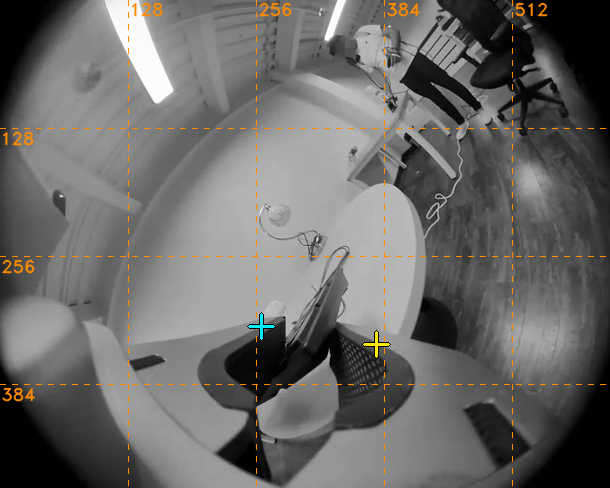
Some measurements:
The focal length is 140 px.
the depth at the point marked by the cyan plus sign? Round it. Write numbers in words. Six centimetres.
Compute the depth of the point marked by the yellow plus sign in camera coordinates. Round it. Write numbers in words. Five centimetres.
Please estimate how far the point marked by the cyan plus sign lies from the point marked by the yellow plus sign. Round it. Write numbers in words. Five centimetres.
